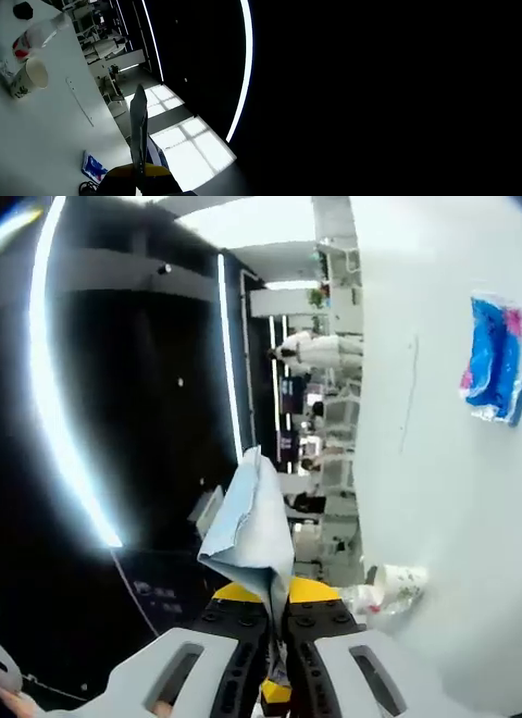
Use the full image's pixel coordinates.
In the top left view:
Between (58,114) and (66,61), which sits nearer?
(58,114)

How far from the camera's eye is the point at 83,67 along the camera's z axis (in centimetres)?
88.0

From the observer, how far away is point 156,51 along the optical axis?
13.947ft

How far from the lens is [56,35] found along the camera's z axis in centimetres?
47.8

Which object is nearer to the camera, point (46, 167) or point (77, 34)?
point (46, 167)

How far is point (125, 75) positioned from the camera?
6.275 m

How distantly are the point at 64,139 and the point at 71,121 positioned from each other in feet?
0.349

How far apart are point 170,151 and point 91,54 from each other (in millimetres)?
2958

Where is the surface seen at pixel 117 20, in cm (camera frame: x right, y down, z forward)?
(-38.4, -214.7, 286.4)

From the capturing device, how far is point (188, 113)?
3309 millimetres

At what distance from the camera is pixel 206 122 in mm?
2799

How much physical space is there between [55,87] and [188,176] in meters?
2.580

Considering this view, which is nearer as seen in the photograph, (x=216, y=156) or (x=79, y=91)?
(x=79, y=91)

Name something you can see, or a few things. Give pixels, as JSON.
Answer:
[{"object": "clear bottle", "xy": [38, 36]}, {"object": "white table", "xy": [21, 156]}]

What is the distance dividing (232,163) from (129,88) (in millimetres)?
4756

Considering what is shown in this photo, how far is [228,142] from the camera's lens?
1882mm

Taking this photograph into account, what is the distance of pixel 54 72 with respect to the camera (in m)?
0.402

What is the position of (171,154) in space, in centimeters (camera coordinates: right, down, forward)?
(93.5, 127.2, 242.3)
